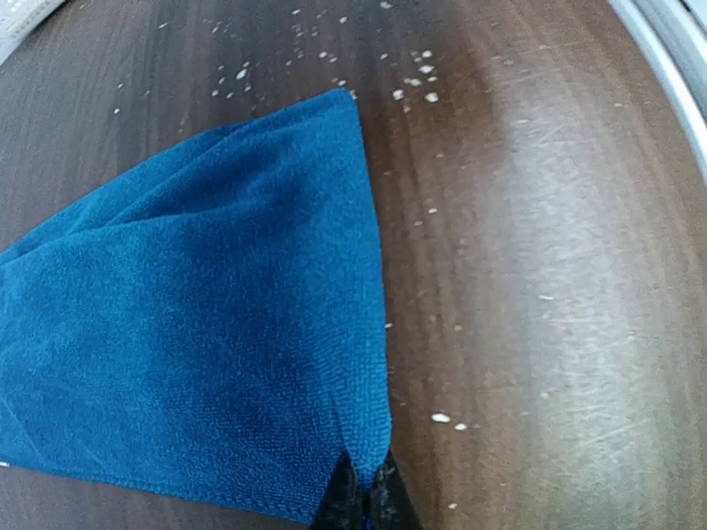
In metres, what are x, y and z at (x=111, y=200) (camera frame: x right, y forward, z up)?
(-0.118, 0.145, 0.036)

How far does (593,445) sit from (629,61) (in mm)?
156

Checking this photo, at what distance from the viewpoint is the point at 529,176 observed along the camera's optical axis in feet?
0.387

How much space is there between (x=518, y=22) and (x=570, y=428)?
16.4cm

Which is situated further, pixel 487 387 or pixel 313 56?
pixel 313 56

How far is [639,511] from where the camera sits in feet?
0.293

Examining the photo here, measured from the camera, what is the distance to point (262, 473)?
4.55 inches

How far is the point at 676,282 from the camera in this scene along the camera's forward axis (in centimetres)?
10.0

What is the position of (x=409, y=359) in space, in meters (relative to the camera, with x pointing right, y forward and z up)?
(0.015, 0.117, -0.027)

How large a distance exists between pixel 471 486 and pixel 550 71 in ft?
0.520

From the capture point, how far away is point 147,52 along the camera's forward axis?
178 mm

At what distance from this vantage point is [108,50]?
19.3 centimetres

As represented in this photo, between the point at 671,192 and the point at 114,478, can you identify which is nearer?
the point at 671,192

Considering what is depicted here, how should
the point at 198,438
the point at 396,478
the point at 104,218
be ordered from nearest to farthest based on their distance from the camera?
the point at 396,478 → the point at 198,438 → the point at 104,218

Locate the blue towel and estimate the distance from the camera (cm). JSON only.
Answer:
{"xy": [200, 332], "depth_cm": 12.8}

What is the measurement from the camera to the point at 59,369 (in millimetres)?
135

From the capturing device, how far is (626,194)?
109mm

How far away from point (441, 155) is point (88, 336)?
0.167m
